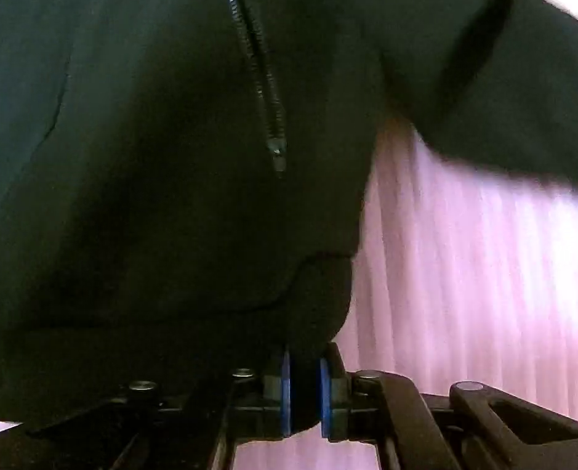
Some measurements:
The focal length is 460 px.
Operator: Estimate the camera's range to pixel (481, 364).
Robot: I'd say 7.5 in.
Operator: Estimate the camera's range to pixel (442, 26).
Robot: I'd say 6.7 in.
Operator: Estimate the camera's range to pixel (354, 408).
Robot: I'd say 3.7 in.
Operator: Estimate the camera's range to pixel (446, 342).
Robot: I'd say 7.8 in.
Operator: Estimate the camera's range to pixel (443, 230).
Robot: I'd say 8.2 in.
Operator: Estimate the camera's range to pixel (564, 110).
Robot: I'd say 6.6 in.
